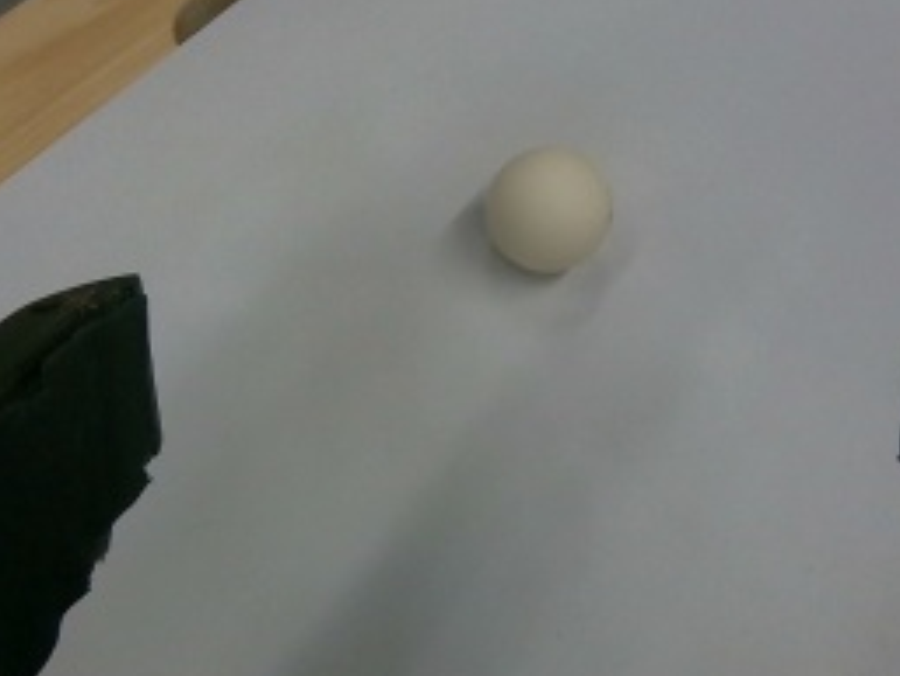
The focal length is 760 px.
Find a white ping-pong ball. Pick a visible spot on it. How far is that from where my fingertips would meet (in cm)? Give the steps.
Where the fingertips would meet: at (523, 331), depth: about 11.4 cm
White ping-pong ball: at (548, 201), depth: about 23.0 cm
Ahead = object depth - fingertip depth = 23.0 - 11.4 = 11.6 cm
Right of the fingertips: about 1.7 cm
Down from the fingertips: about -3.2 cm
Distance = sqrt(ahead^2 + right^2 + down^2) = sqrt(11.6^2 + 1.7^2 + (-3.2)^2) = 12.2 cm
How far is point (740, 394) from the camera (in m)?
0.239
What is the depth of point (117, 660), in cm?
20.0
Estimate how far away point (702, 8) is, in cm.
32.3
